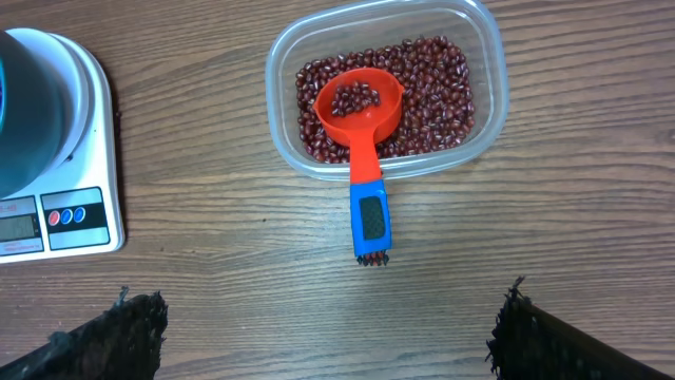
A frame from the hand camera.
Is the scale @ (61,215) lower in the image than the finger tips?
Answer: No.
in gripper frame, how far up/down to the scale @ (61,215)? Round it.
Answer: Down: 9 cm.
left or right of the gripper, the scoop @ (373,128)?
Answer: Right.
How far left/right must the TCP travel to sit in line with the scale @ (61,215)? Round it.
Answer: Left: 26 cm.
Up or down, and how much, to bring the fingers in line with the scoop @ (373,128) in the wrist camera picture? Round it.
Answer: Up: 1 cm.
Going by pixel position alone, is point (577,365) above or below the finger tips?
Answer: Below.
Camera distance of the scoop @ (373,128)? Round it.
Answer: 23 cm.
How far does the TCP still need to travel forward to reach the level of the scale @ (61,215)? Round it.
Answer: 21 cm.
